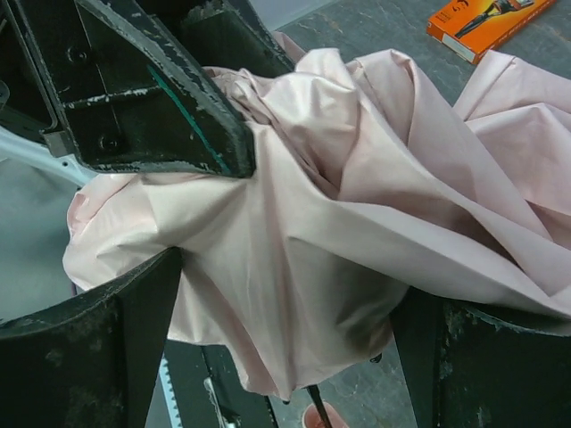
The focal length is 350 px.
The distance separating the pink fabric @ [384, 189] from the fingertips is 6.7 centimeters.
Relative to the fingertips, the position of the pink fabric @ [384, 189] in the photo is higher.
